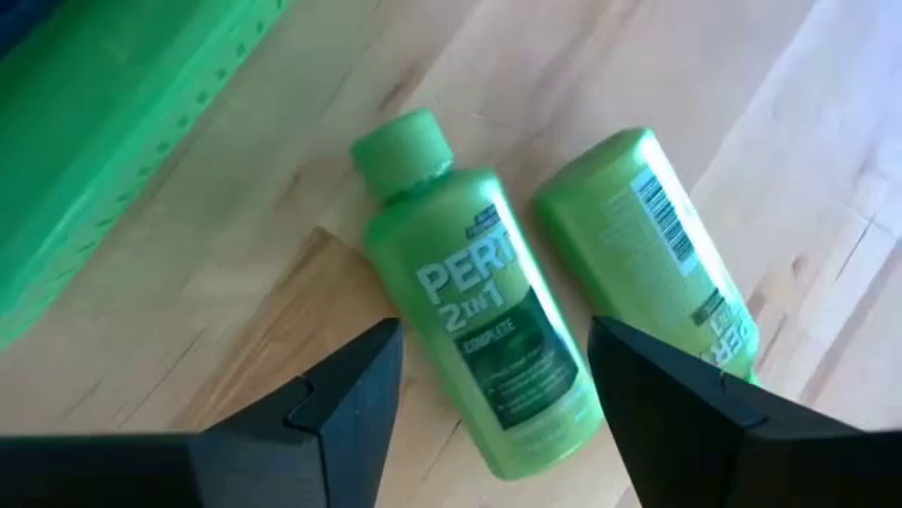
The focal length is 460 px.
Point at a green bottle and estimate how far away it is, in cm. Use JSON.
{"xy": [448, 253], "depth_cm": 10.8}
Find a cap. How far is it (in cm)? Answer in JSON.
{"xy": [402, 155], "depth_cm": 10.8}
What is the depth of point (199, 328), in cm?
11.9
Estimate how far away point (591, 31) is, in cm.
13.9
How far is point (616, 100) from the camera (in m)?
0.143
